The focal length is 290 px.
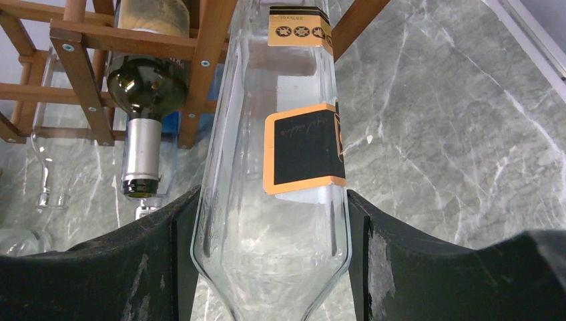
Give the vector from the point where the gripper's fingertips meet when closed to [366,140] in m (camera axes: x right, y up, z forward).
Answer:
(0.103, 0.041, 0.209)

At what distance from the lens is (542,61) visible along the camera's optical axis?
0.319m

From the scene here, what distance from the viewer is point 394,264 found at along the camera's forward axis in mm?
78

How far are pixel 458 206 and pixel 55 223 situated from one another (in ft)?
2.054

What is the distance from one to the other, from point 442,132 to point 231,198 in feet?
0.973

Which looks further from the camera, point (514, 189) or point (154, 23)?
point (514, 189)

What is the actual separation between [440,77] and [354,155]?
5.53 inches

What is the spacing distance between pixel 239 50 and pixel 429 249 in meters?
0.136

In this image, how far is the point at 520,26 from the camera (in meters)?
0.337

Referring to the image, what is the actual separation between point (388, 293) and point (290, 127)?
0.259 ft

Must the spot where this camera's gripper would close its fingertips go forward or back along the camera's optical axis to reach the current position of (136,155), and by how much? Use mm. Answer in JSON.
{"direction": "forward", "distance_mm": 115}

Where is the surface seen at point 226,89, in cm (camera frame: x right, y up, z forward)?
(-3.2, 3.5, 14.8)

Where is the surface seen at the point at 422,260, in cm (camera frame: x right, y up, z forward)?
(2.9, -2.2, 6.2)

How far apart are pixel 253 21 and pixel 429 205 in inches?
10.35

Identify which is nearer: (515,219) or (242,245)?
(242,245)

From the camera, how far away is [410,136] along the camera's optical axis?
342mm

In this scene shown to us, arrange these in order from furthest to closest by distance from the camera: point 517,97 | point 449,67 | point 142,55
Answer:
1. point 449,67
2. point 517,97
3. point 142,55

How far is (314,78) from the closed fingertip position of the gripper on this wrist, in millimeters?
63

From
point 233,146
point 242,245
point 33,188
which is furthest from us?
point 33,188

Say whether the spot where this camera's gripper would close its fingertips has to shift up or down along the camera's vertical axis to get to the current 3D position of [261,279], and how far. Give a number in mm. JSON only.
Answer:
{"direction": "down", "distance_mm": 26}

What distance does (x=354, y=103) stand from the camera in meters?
0.377

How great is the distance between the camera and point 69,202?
0.506 m

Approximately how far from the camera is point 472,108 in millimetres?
327

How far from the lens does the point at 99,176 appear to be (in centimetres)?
49.9

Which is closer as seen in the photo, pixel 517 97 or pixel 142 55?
pixel 142 55

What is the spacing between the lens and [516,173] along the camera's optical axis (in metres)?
0.296

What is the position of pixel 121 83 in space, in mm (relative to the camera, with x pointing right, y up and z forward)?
(-153, 69, 263)
